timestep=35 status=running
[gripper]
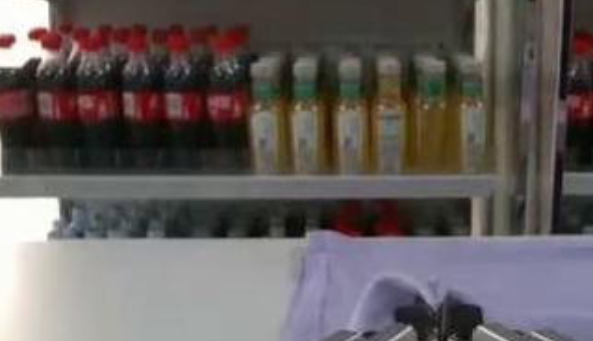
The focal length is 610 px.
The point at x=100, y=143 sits 1108 mm from the camera.
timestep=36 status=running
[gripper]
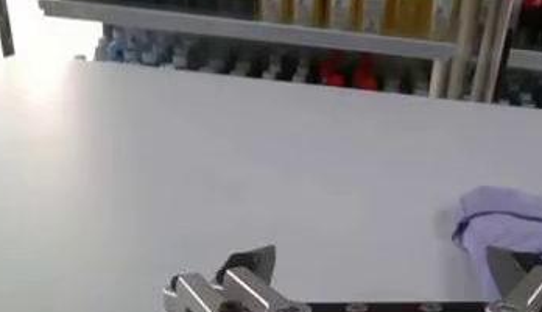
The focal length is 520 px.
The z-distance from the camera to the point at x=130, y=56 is 1293 mm.
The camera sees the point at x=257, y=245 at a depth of 349 mm.
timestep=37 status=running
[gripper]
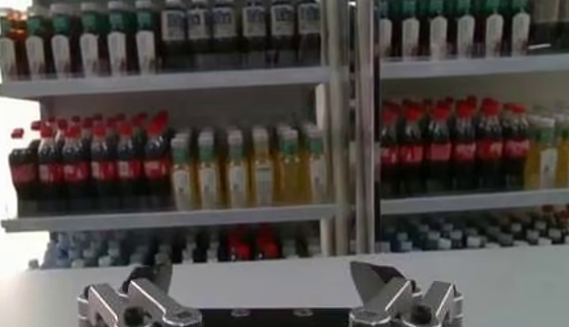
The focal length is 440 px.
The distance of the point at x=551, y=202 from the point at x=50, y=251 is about 1429 mm.
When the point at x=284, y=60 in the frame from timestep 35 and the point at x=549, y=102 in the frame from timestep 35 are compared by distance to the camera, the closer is the point at x=549, y=102 in the frame from timestep 35.
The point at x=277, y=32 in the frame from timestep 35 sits 1366 mm from the camera.
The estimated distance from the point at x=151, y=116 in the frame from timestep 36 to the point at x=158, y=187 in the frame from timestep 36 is 124 mm.
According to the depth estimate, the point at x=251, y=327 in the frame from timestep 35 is 398 mm from the camera.
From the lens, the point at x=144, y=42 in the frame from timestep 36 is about 1352 mm away.
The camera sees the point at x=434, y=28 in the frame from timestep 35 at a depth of 1339 mm.
